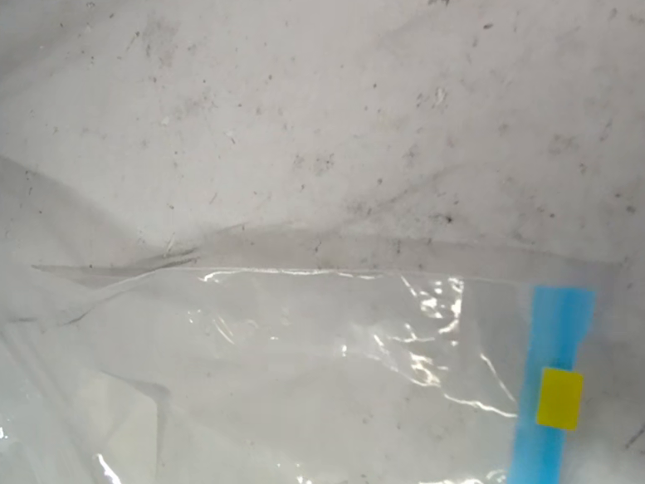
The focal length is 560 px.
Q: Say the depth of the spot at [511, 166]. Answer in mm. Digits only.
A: 170
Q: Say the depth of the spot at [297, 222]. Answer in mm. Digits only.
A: 198
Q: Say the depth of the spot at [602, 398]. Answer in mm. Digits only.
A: 151
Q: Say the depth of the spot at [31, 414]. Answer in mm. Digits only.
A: 244
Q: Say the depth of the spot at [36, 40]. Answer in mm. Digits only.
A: 277
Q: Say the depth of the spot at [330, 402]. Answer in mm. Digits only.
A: 183
